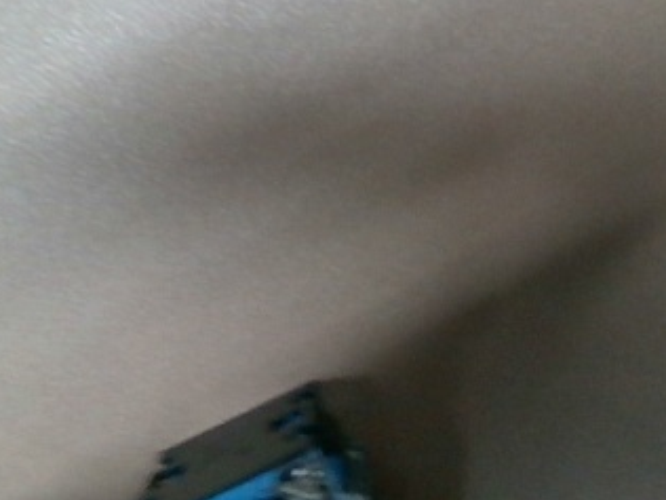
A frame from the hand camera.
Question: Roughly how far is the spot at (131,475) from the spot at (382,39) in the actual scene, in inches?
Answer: 3.7 in

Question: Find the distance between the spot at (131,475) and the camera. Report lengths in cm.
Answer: 15.5 cm

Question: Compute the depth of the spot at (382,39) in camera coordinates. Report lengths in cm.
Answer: 14.0 cm

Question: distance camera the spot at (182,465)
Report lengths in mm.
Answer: 146 mm

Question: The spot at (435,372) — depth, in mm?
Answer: 153 mm

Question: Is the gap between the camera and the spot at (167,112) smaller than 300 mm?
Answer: yep

